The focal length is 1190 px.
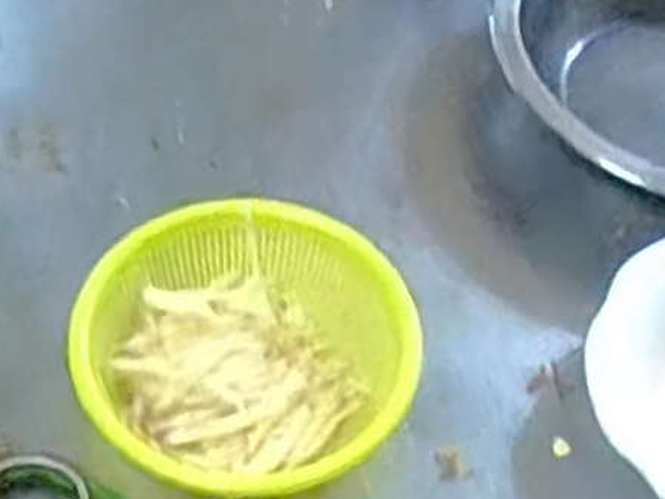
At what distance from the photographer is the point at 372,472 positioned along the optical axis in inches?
25.37

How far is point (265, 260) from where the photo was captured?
2.289ft

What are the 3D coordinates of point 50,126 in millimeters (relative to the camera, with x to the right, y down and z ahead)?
(-189, -83, 794)

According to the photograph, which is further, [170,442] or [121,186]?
[121,186]

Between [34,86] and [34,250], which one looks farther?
[34,86]

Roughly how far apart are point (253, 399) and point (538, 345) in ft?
0.590

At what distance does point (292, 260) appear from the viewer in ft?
2.285

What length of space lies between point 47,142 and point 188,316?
189 millimetres

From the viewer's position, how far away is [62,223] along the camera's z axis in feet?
2.424

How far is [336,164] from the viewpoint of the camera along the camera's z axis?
0.779m

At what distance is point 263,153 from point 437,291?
0.506 ft

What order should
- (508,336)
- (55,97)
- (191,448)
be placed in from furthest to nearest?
(55,97) > (508,336) > (191,448)

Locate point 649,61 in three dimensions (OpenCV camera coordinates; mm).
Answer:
(211, -125, 827)

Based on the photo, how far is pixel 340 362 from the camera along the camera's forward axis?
67.8 cm

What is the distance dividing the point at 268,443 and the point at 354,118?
0.265m

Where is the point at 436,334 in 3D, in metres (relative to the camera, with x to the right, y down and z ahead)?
(0.060, 0.050, 0.700)

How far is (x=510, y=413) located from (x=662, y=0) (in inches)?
12.08

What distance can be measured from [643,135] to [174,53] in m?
0.329

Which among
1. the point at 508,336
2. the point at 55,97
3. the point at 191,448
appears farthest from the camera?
the point at 55,97

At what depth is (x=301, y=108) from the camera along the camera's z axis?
819mm

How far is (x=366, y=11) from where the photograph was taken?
2.853 feet

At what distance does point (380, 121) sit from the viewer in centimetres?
80.8
